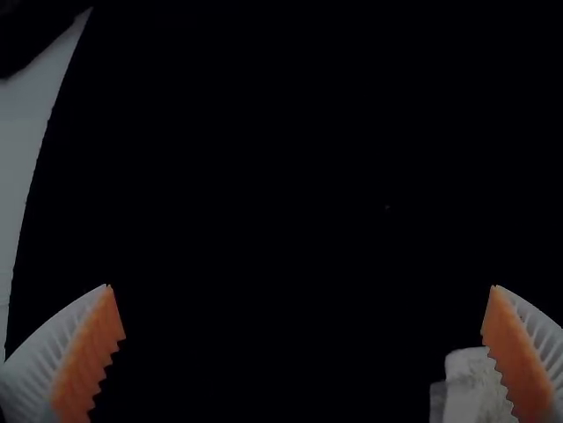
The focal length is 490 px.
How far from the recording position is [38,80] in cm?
58.0

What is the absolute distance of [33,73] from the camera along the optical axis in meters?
0.600

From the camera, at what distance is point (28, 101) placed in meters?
0.552

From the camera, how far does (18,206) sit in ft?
1.403

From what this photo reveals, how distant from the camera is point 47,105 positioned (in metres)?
0.528

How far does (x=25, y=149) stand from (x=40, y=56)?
250 millimetres

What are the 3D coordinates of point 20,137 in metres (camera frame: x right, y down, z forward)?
(-0.364, -0.105, 0.504)

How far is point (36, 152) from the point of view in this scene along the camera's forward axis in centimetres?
47.3

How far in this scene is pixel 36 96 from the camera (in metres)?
0.552

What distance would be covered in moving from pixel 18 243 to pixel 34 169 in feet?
0.306

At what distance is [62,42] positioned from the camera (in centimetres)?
63.4

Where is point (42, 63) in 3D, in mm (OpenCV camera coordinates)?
(-413, -244, 610)

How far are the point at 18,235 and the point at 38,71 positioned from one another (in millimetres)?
335

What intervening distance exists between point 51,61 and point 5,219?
312 mm

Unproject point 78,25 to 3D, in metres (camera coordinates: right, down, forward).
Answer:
(-0.376, -0.319, 0.652)

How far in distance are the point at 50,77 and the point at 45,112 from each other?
0.089 metres

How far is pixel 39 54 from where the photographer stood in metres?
0.637
